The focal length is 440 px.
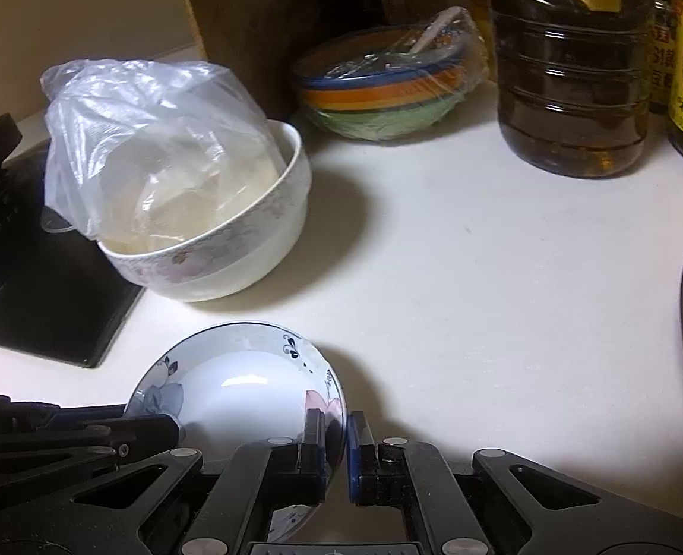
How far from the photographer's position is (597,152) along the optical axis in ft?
0.800

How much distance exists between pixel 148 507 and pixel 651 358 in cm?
20.1

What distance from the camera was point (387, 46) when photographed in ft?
1.176

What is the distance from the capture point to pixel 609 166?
0.812 feet

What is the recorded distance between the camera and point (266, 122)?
238 mm

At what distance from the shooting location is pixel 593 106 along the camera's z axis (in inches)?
8.94

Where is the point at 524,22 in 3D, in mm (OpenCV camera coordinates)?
(108, -152, 217)

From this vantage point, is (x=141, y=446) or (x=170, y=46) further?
(x=170, y=46)

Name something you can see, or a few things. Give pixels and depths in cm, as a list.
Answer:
- striped bowl (383, 88): 29.0 cm

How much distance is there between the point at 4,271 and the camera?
369 millimetres

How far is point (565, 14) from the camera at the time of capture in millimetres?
195

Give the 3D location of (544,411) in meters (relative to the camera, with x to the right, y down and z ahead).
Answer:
(0.084, 0.053, 0.163)

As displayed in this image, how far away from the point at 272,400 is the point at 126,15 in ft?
2.472

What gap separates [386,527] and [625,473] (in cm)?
9.6

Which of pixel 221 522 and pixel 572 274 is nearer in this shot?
pixel 221 522

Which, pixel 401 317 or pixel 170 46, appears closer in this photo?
pixel 401 317

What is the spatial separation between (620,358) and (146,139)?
24.4cm

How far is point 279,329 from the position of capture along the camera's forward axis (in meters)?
0.169
